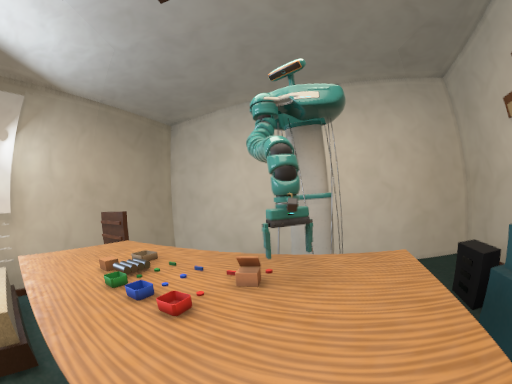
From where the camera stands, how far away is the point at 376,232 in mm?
2545

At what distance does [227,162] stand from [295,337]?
3.340 meters

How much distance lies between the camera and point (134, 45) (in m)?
1.575

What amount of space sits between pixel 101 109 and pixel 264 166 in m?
2.836

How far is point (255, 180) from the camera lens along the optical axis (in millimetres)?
3281

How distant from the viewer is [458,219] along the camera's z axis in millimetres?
2007

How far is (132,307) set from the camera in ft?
1.195

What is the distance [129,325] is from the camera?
0.954 feet

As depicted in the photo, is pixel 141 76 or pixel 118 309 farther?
pixel 141 76

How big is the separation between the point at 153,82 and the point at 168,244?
2.920 meters

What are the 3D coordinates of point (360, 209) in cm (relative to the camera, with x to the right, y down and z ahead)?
(144.2, 24.1, 264.8)

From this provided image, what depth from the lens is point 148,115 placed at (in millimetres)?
3372

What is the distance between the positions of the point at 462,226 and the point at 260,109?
324.6 centimetres

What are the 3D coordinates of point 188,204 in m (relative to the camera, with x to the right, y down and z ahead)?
(-1.273, 0.236, 3.820)

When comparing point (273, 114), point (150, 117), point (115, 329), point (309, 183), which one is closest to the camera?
point (115, 329)

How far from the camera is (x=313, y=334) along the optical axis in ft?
0.908

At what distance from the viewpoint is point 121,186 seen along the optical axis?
9.618 ft

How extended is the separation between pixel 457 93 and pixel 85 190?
18.134 feet

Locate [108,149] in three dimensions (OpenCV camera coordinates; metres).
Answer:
(-2.331, -0.672, 2.707)

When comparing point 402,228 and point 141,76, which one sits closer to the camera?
point 141,76

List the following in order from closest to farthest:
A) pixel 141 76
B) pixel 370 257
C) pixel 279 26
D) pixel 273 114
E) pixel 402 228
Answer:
pixel 370 257 → pixel 273 114 → pixel 279 26 → pixel 141 76 → pixel 402 228

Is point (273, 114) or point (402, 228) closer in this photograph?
point (273, 114)

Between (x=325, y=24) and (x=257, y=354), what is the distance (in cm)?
242.3
